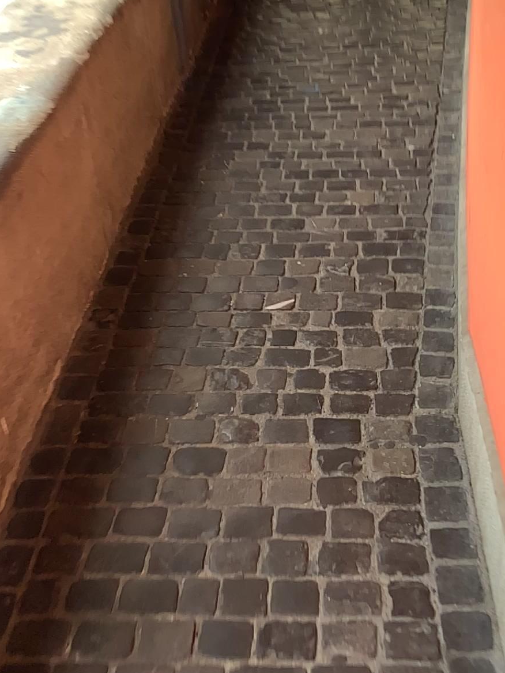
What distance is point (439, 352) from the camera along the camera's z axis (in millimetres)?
2321

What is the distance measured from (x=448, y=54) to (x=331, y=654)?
3203 millimetres

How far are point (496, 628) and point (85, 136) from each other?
1732 mm

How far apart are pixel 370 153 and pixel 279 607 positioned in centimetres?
199

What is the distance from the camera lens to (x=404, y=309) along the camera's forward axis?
2.47m

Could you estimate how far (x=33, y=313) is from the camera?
217 cm

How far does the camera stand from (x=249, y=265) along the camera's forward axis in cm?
273

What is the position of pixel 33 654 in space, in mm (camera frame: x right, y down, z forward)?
(-391, 566, 1718)

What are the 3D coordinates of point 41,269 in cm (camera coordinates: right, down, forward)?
(-51, -16, 224)

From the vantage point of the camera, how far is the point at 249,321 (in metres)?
2.49

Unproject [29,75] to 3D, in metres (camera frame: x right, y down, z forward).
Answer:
(-0.61, -0.71, 2.46)

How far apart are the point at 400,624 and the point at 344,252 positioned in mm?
1301

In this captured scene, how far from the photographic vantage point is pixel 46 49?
264 centimetres

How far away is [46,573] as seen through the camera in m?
1.86

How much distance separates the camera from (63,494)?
2.02m

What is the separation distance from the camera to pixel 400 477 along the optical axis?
1.97m

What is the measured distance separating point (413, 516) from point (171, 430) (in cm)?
60
